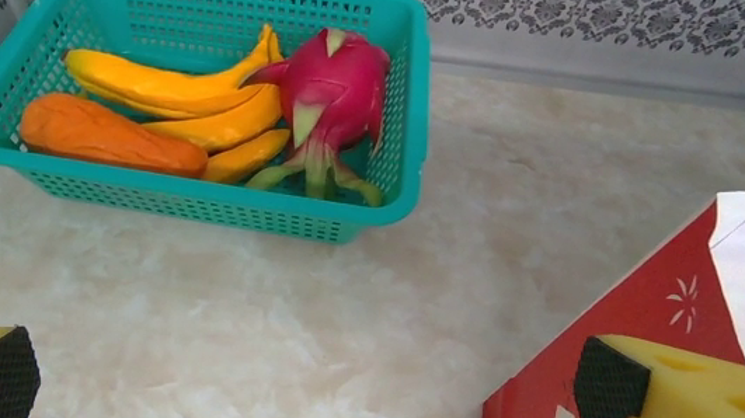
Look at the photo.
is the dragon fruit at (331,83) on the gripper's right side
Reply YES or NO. YES
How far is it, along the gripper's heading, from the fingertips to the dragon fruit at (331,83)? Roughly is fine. The dragon fruit at (331,83) is 37 centimetres ahead.
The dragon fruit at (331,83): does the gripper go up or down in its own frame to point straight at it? Shift down.
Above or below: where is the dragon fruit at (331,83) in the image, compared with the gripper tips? The dragon fruit at (331,83) appears above the gripper tips in the image.
